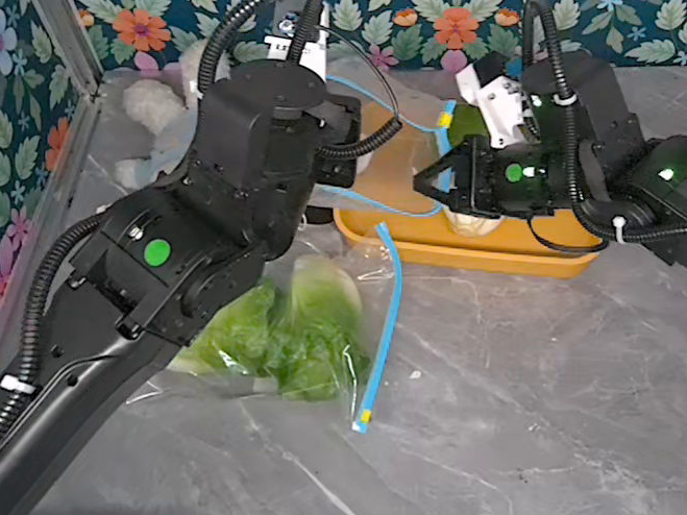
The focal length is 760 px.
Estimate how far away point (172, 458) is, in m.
0.862
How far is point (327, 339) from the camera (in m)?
0.832
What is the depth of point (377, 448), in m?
0.866
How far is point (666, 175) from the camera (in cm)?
53.6
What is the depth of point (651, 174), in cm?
54.1
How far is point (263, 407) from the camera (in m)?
0.893
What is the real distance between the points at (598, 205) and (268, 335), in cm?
46.9
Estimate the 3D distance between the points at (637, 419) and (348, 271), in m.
0.383
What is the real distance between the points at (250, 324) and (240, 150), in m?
0.481
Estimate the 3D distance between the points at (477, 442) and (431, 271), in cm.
23.1
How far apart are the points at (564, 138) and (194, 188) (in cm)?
26.8
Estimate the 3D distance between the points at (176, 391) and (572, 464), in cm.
45.4
